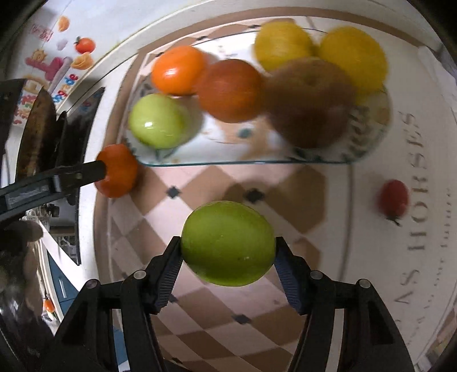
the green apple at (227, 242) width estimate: 55 millimetres
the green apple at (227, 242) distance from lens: 89 millimetres
